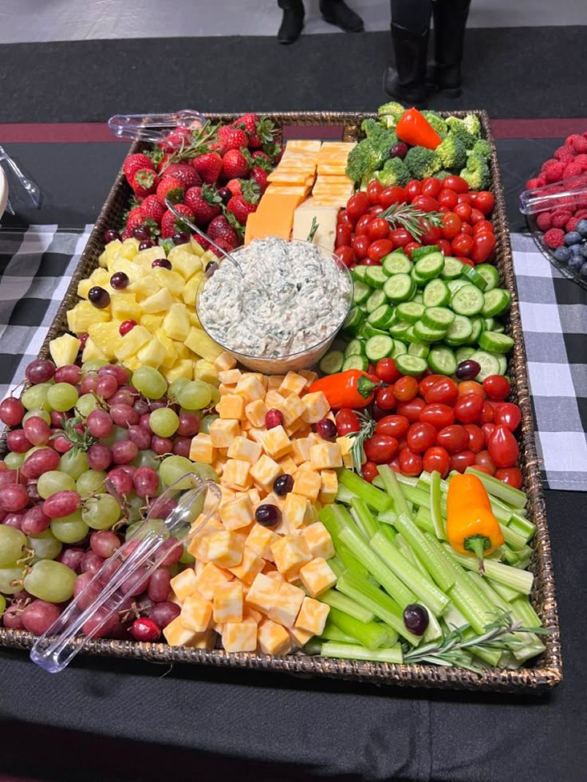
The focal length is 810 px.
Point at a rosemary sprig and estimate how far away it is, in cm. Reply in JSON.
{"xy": [411, 218], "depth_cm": 75.5}
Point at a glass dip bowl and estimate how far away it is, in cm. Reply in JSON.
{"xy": [288, 300], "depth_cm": 67.9}
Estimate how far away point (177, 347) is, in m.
0.704
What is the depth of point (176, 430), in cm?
66.1
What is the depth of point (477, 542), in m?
0.571
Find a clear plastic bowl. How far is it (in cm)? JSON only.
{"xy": [296, 357], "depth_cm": 66.6}
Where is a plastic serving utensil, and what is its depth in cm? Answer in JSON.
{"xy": [128, 570], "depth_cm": 55.8}
